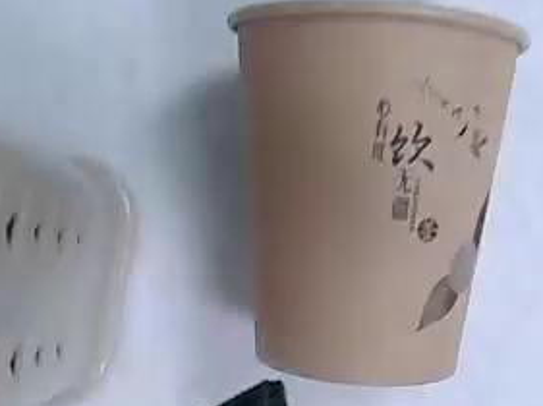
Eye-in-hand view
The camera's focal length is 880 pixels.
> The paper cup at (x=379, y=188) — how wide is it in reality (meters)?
0.058 m
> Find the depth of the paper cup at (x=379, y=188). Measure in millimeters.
195 mm
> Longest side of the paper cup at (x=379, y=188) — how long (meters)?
0.085 m
